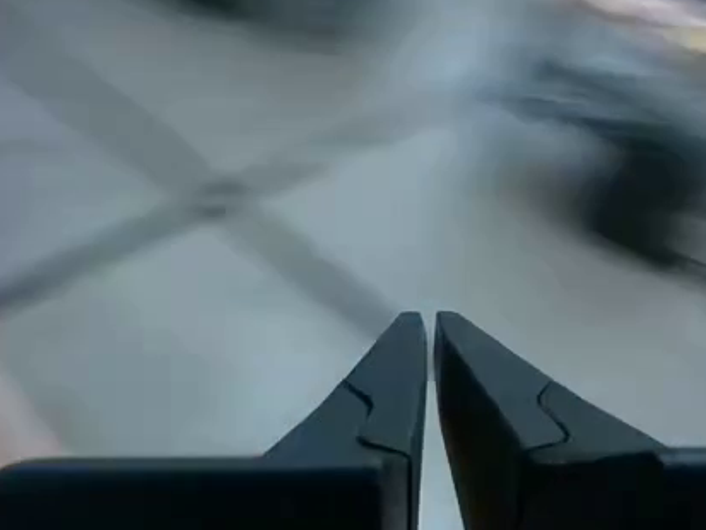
Input: Report the depth value at the point at [440, 300]. Reply in plain English.
Output: Looks like 1.86 meters.
Input: Would you say the point at [12, 370] lies more than 1 meter from where the camera is? (yes/no)
Output: Yes
Input: Determine whether the point at [469, 416] or the point at [264, 7] is closer to the camera. Reply in plain English.
Output: The point at [469, 416] is closer to the camera.
Input: What's the z-distance of the point at [58, 117] from the camera? Reply in plain English.
Output: The point at [58, 117] sits about 2.16 meters away.
Input: Camera distance of the point at [679, 187]? Reply in plain English.
Output: Roughly 1.67 meters.
Input: Distance of the point at [84, 300] relative to the point at [12, 370]? Reply in plain English.
Output: Around 0.26 meters.
Input: Could you check if the point at [84, 300] is closer to the camera than 2 meters? (yes/no)
Output: Yes
